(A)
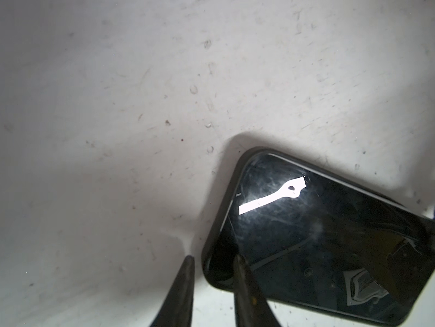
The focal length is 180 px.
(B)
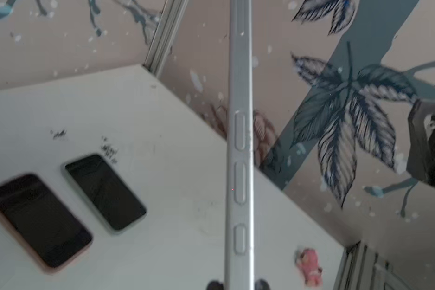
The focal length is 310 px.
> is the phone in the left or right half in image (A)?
right
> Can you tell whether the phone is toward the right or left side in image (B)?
left
